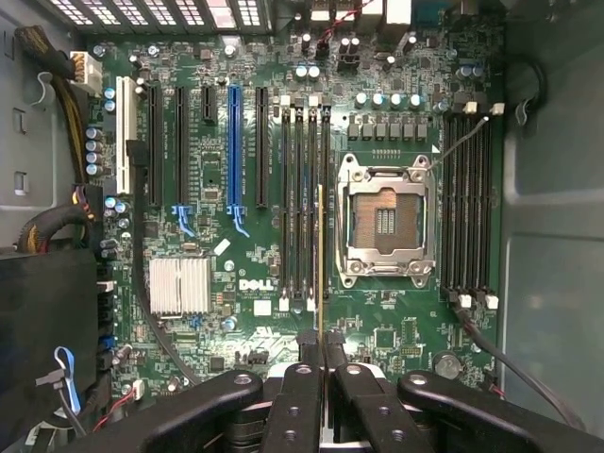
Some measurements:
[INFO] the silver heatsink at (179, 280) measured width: 46 mm
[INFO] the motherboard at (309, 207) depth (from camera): 287 mm
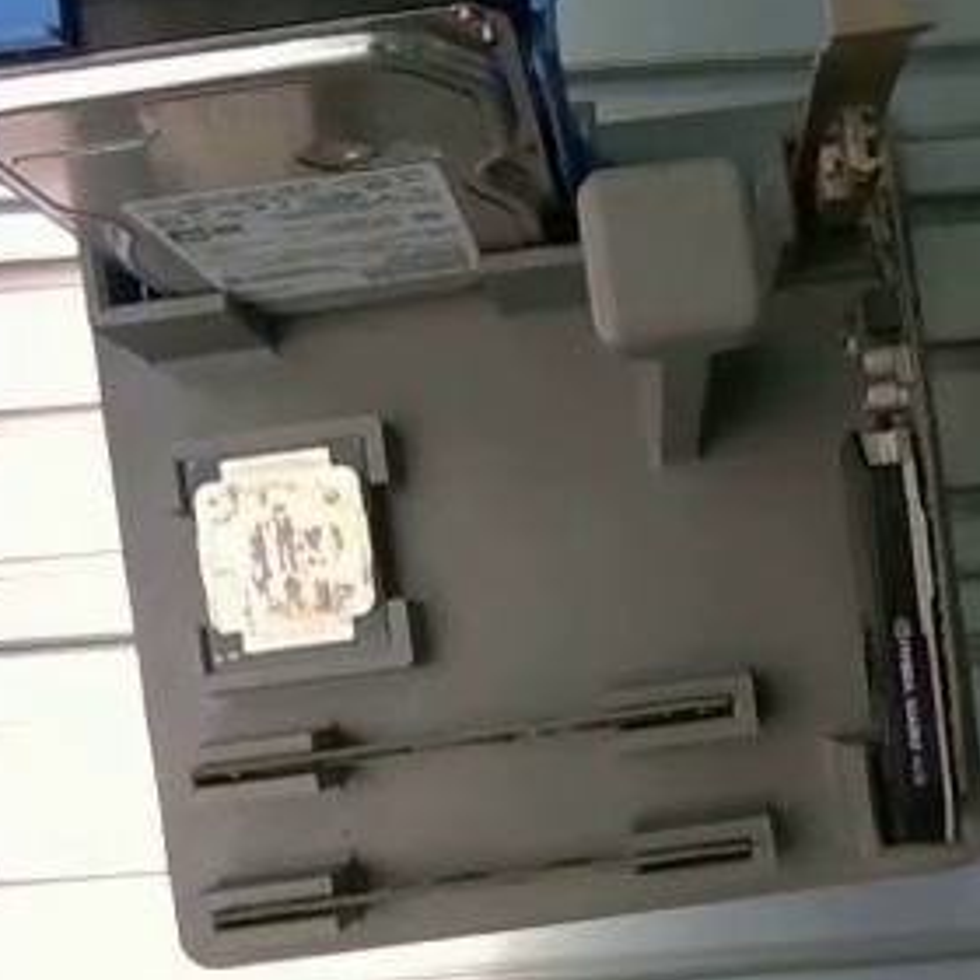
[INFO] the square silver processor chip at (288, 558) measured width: 43 mm
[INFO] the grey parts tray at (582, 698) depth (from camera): 359 mm
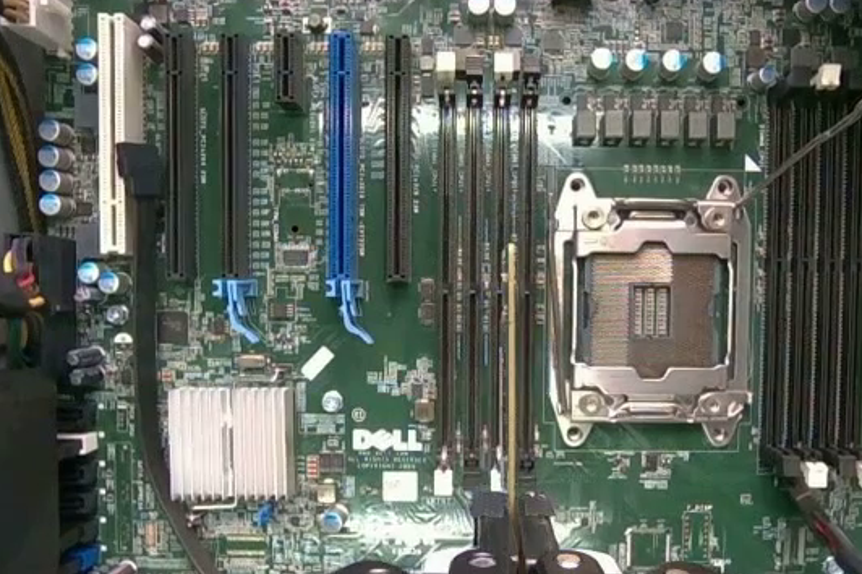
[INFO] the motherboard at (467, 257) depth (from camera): 241 mm
